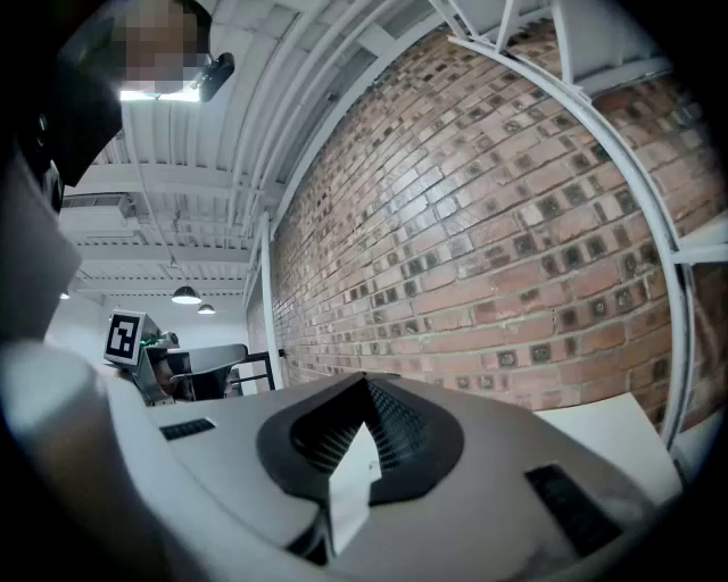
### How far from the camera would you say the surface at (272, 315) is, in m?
about 1.583 m

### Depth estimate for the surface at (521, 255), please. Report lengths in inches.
about 12.2 in

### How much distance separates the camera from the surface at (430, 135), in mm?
about 453 mm

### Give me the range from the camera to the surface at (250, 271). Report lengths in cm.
about 308.1 cm

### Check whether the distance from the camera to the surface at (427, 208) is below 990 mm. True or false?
true

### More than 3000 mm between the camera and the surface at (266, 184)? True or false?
false

